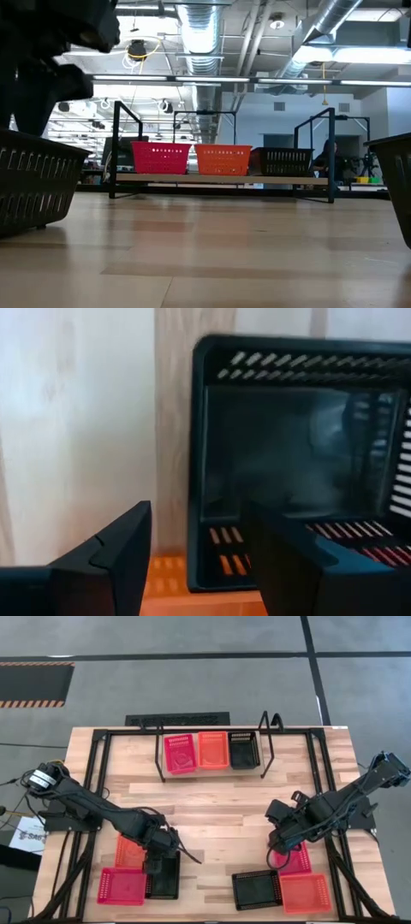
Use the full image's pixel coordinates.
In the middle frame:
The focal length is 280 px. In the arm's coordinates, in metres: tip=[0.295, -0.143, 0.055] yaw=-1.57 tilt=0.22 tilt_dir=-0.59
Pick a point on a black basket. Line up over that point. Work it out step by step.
Black basket: pixel (305, 462)
Spot straight below the gripper: (188, 501)
Error right in the image ≈ 0.084 m
Error up in the image ≈ 0.009 m
Image right, in the arm's axes = (cos(yaw), sin(yaw)) = (cos(-1.57), sin(-1.57)) = (0.001, -1.000)
Image up, in the arm's axes = (-sin(yaw), cos(yaw)) = (1.000, 0.001)
Move = error right × image right + error up × image up = 0.084 × (0.001, -1.000) + 0.009 × (1.000, 0.001) = (0.009, -0.084) m
New position = tip + move = (0.295, -0.143) + (0.009, -0.084) = (0.304, -0.227) m
Length of the move = √(0.009² + (-0.084)²) = 0.084 m
Lined up already (within 0.02 m)? 0.084 ≥ 0.02, so no
